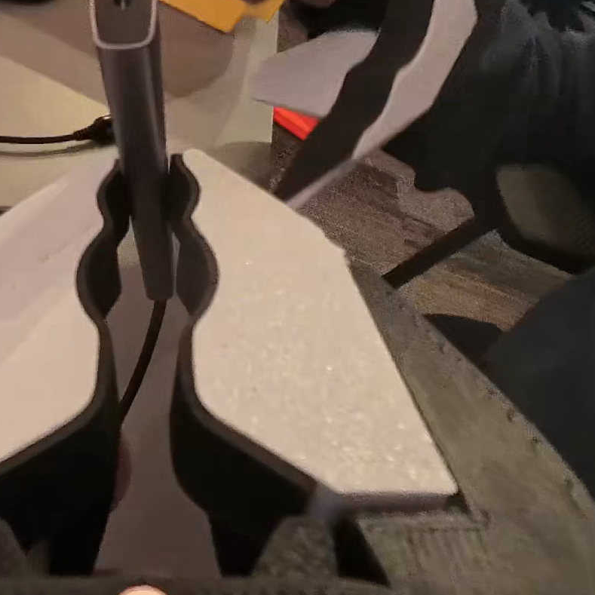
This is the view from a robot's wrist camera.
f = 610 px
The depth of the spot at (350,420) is 76 mm.
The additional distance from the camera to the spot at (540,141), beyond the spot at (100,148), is 116 mm.
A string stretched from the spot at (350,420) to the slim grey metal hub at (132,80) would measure 52 mm.
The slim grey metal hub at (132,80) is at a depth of 79 mm.
